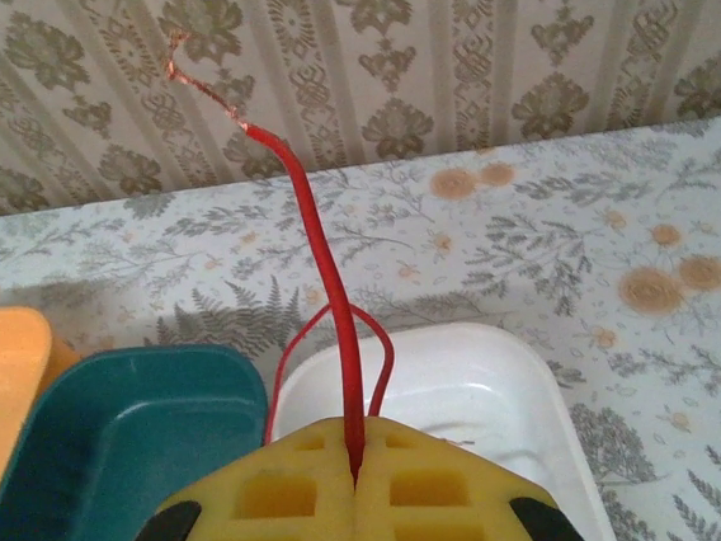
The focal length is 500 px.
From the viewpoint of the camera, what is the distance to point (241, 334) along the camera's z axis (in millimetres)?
401

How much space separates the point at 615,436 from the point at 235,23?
0.403 m

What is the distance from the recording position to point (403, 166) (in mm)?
475

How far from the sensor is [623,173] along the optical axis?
1.399ft

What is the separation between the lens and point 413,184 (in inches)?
18.11

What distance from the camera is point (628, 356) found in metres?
0.339

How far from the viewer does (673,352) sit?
0.336 meters

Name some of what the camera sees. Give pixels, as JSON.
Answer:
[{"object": "red cable", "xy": [319, 258]}]

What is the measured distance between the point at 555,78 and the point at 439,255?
0.620 feet

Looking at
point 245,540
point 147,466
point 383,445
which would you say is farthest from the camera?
point 147,466

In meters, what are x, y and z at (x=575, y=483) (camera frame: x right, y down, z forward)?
(0.107, 0.105, 0.249)

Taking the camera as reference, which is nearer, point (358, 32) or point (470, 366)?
point (470, 366)

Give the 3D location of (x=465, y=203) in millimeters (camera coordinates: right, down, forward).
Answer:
(92, -59, 438)

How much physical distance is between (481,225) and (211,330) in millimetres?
243

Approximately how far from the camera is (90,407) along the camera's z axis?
1.145 feet

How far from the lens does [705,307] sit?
349mm

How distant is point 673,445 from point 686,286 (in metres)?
0.118

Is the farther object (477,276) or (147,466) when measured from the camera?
(477,276)
